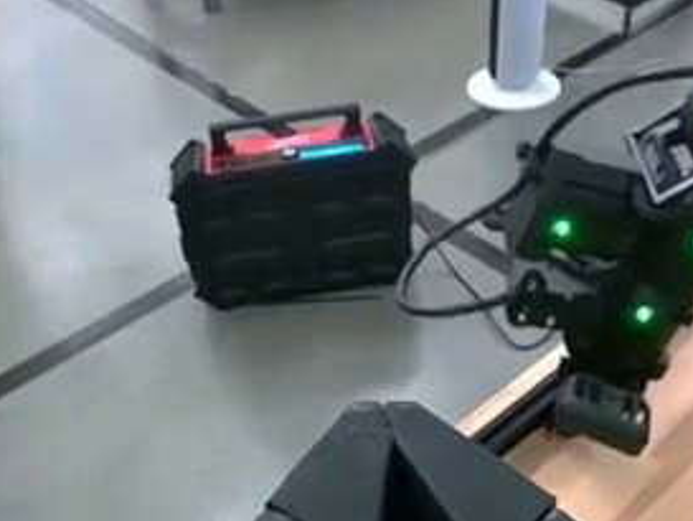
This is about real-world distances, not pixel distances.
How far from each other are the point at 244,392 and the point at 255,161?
550 mm

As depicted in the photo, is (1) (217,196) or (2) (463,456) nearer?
(2) (463,456)

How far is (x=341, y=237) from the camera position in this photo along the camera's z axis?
2.061 m

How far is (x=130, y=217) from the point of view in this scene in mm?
2603

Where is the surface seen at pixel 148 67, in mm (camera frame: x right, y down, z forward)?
(-832, -803, 3448)

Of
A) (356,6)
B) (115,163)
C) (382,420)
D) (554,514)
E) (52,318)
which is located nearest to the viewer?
(554,514)

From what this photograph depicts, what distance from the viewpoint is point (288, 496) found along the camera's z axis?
0.245 feet

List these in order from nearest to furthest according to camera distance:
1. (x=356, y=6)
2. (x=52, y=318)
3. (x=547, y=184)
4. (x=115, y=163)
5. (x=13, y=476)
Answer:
(x=547, y=184), (x=13, y=476), (x=52, y=318), (x=115, y=163), (x=356, y=6)

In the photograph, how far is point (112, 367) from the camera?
2.079 meters

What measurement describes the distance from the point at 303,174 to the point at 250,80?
145.9 centimetres

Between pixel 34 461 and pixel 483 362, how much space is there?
108.2 centimetres

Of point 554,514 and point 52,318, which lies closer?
point 554,514

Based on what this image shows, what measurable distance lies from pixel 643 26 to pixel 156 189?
202.1 centimetres

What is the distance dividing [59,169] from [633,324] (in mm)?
2660

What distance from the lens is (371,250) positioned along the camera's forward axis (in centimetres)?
210.8

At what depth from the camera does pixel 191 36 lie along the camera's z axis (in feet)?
11.926

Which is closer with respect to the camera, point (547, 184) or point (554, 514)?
point (554, 514)

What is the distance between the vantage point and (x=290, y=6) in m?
3.784

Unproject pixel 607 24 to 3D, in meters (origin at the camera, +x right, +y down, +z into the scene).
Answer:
(1.036, -0.937, 3.355)

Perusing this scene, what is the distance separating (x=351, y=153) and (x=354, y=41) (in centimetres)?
166.4

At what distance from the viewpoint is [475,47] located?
10.802 ft

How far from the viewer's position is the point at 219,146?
1.961m

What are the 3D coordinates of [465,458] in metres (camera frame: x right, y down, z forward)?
(0.012, 0.021, 0.085)
